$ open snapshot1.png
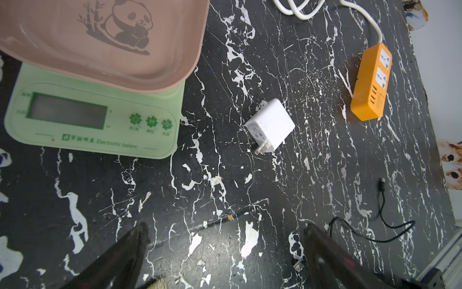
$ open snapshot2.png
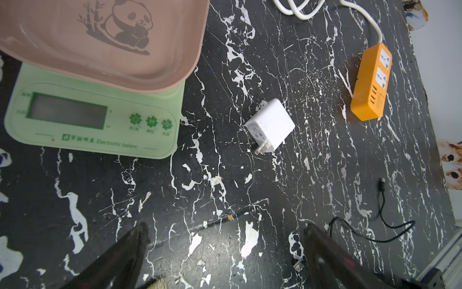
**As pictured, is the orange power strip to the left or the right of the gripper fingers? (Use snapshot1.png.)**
right

